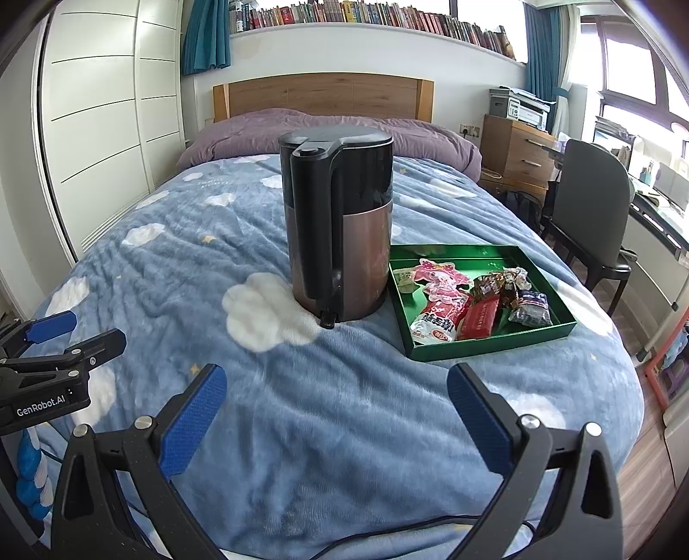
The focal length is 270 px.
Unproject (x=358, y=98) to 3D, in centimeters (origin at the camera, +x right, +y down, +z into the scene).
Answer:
(14.7, -126.7, 143.5)

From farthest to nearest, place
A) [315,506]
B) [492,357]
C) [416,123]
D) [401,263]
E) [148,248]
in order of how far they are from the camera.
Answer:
[416,123] > [148,248] > [401,263] > [492,357] > [315,506]

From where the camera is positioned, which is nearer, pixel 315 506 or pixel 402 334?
pixel 315 506

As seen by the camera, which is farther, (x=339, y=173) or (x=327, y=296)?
(x=327, y=296)

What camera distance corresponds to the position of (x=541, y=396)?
236 mm

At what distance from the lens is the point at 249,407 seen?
24.7 centimetres

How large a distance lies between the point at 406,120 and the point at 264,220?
4.068 feet

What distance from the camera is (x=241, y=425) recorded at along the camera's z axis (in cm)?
23.1

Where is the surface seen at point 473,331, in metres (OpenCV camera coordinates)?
(0.171, 0.054, 0.300)

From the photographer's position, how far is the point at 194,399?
0.082 m

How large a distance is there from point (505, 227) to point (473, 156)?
0.855m

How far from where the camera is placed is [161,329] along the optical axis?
327 millimetres

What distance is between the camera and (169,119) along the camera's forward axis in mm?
1264

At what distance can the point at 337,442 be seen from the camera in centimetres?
21.8

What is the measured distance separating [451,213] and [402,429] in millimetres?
538

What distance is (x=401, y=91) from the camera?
4.544 feet

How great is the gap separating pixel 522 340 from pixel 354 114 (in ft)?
5.713

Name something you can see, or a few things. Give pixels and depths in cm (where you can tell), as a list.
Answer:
- dark chair [590, 206]
- blue cloud-print blanket [172, 275]: 41.7 cm
- white wardrobe [99, 129]
- green tray [448, 348]: 28.8 cm
